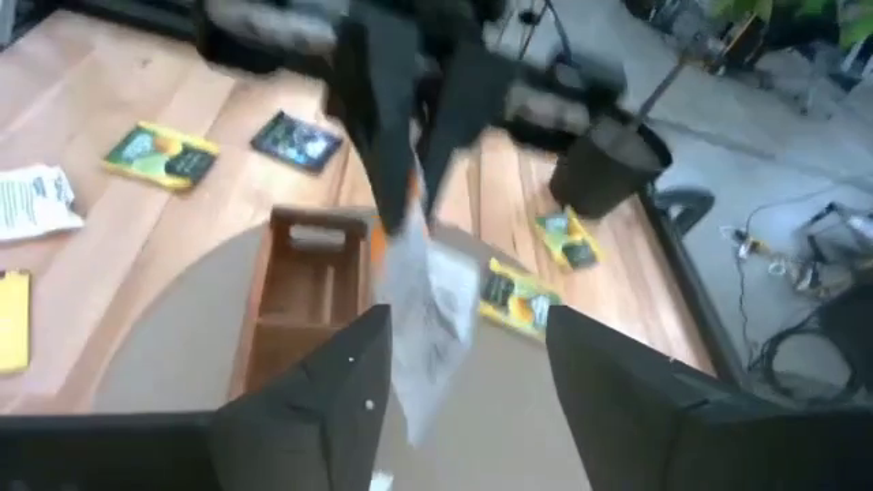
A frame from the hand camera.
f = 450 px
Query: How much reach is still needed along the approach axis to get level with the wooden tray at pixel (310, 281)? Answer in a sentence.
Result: The approach depth from the fingertips to the wooden tray at pixel (310, 281) is about 22.4 cm.
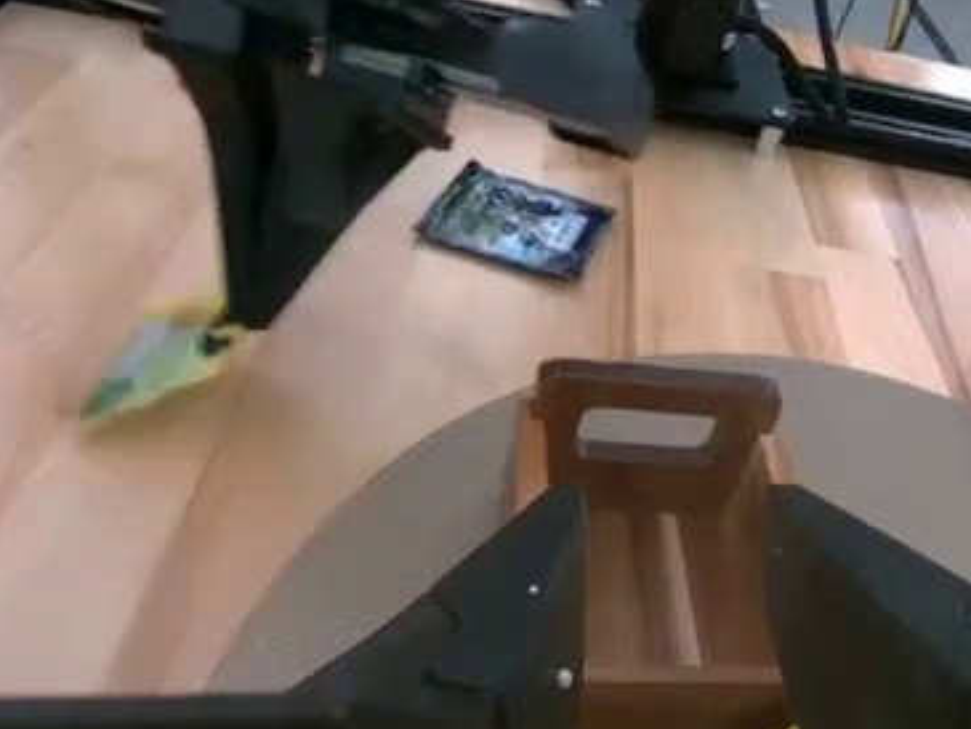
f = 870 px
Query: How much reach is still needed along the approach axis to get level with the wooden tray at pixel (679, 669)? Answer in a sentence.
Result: The approach depth from the fingertips to the wooden tray at pixel (679, 669) is about 6.4 cm.
